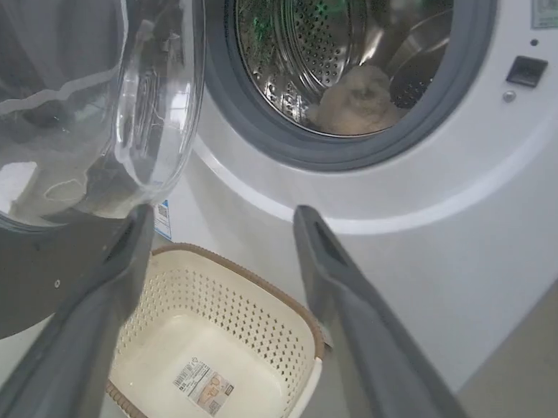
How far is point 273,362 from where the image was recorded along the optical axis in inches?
22.02

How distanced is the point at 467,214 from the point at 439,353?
205 mm

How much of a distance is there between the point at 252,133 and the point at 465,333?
35.6 centimetres

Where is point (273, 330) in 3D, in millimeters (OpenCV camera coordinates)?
(-9, 183, 541)

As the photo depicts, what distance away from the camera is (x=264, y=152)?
0.499 m

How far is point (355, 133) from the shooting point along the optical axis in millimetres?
567

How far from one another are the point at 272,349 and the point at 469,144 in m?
0.388

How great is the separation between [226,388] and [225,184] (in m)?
0.313

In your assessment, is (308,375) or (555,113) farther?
(308,375)

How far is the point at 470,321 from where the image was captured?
1.424ft

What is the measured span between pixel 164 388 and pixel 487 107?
0.539 m

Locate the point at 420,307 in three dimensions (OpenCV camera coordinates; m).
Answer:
(0.167, 0.119, 0.461)

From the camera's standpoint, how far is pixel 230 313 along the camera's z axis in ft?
1.912

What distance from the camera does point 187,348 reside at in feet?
1.887

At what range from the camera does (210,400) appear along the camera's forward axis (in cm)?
51.8

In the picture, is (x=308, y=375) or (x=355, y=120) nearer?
(x=308, y=375)

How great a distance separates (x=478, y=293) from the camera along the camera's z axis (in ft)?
1.352

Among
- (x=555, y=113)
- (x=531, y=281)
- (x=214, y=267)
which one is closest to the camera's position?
(x=555, y=113)

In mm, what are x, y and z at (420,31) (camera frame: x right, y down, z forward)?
(250, -320, 663)

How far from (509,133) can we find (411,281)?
0.629 feet

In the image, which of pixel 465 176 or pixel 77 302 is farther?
pixel 465 176

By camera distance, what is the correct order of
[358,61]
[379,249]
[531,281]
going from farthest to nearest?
[358,61], [379,249], [531,281]

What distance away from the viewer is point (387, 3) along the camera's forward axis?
0.673 m
